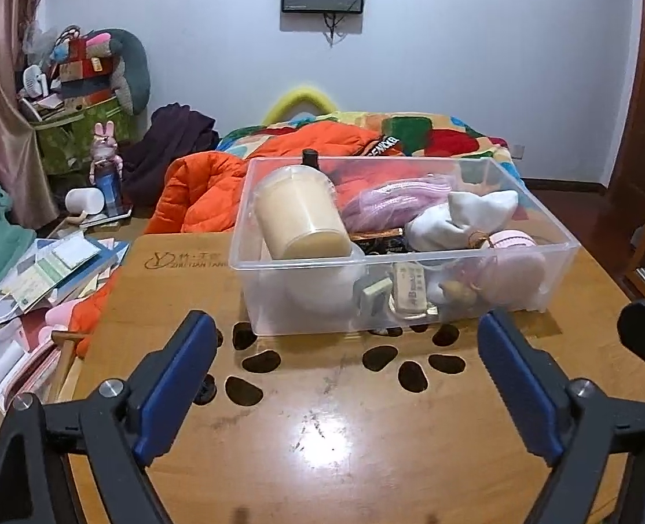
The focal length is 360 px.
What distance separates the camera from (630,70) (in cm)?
143.0

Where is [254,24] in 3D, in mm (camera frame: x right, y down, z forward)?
(-365, -1168, 1467)

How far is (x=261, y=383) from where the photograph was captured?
228mm

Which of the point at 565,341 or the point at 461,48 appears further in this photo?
the point at 461,48

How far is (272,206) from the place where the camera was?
0.24m

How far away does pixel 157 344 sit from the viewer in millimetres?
247

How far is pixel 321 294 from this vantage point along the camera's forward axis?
0.23 m

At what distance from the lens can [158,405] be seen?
0.07 m

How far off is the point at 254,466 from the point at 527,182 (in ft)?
7.79

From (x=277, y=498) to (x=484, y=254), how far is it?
20.0cm

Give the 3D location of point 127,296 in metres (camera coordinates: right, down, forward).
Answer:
(-0.173, 0.035, 0.280)

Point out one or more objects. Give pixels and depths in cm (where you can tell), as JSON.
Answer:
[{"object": "bin", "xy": [556, 271], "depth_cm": 24.2}, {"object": "bottle", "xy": [311, 158]}, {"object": "cup", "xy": [299, 213], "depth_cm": 22.6}]

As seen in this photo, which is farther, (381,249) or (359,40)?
(359,40)

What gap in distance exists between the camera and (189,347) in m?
0.09

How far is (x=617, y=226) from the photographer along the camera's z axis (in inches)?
65.89

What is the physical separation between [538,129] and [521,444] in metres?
2.24

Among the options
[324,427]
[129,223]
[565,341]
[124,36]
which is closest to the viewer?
[324,427]

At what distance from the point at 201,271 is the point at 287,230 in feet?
0.42
